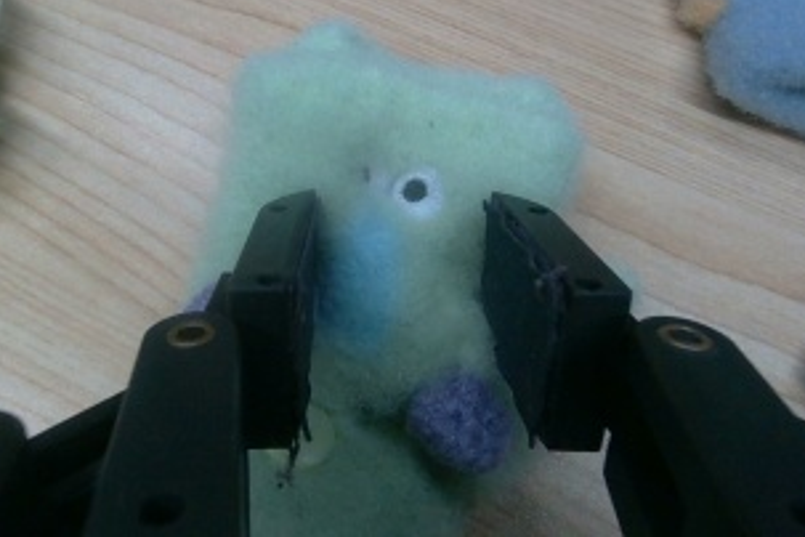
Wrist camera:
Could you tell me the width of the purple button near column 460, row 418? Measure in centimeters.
Approx. 1.3 cm.
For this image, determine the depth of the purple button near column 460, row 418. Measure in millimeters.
Approx. 81 mm.
